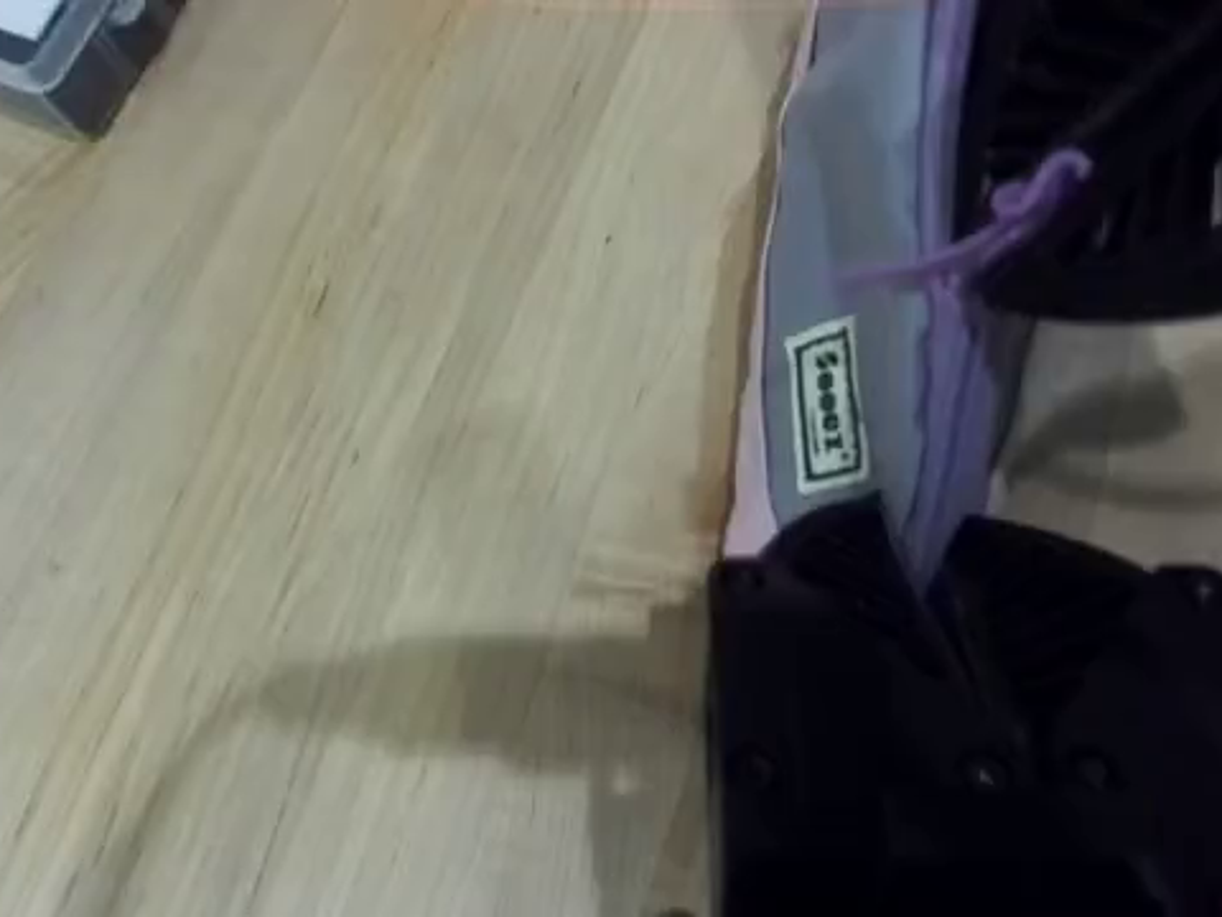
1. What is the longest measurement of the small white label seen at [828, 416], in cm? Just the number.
3.6
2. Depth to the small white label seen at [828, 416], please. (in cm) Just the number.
19.9
